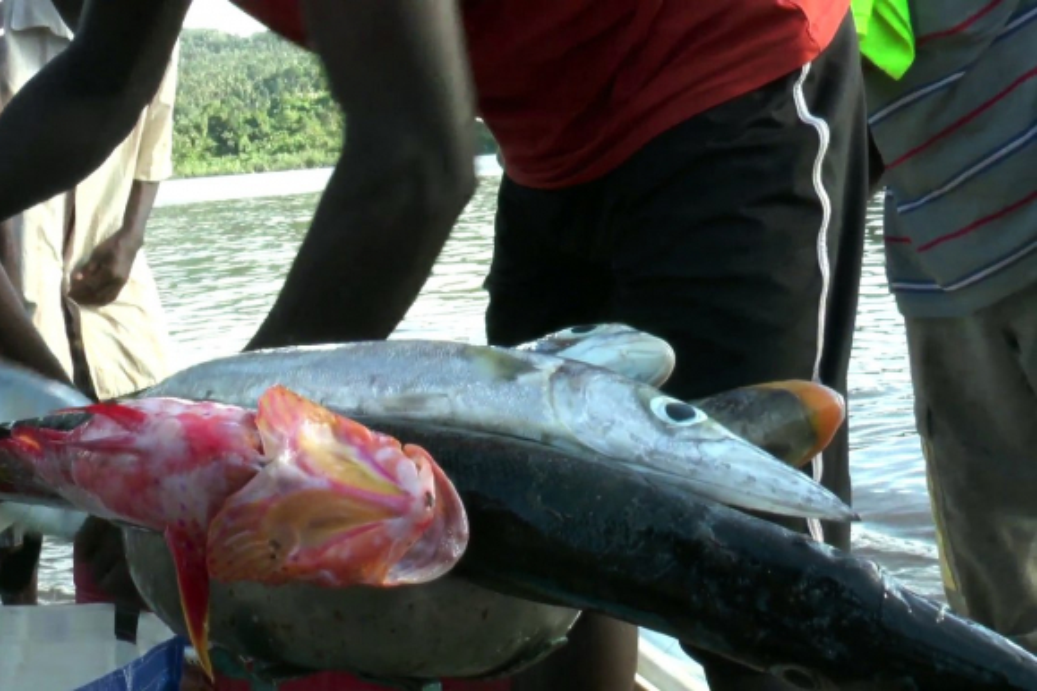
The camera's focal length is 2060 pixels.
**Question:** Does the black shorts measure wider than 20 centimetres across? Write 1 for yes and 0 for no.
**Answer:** 1

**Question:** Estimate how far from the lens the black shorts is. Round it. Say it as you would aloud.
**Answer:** Two hundred seventeen centimetres.

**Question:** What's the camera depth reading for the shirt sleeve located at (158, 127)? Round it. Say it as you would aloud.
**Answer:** Three hundred twenty-seven centimetres.

